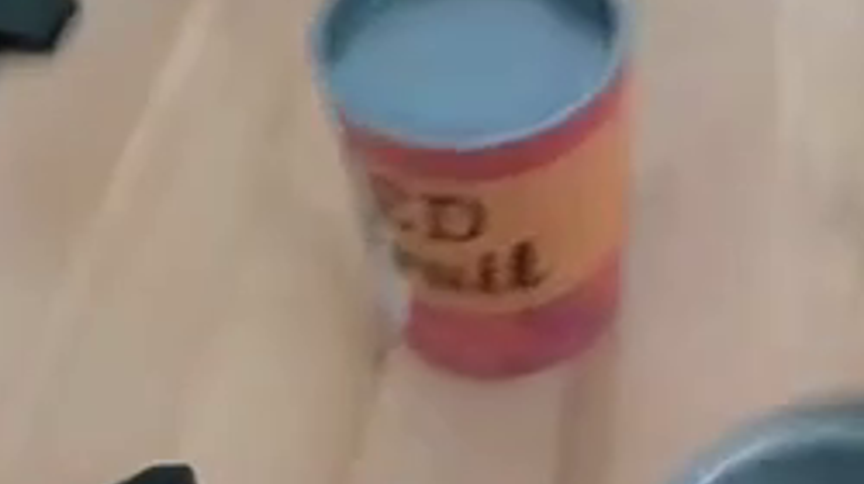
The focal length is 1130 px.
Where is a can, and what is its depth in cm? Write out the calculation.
Position in the image: (468, 32)
Endpoints: (359, 187), (624, 110)
Span in the image = √((624 − 359)² + (187 − 110)²) = 276 px
Physical span ≈ 5.6 cm
Distance from the camera = focal length × physical span ÷ span in the image = 1130 × 5.6 ÷ 276 = 22.9 cm
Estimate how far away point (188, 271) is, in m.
0.303
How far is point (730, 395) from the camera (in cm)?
27.0
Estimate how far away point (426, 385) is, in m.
0.278
